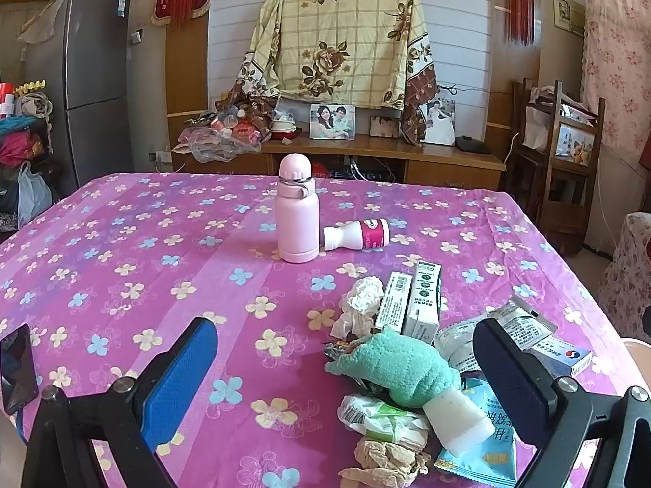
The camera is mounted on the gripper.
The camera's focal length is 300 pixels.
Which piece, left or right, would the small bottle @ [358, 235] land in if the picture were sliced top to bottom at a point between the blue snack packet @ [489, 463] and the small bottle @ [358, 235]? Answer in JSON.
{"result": "left"}
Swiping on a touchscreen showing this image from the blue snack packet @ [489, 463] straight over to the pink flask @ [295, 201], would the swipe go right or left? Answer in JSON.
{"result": "left"}
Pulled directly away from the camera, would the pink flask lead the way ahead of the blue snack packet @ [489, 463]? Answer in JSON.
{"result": "yes"}
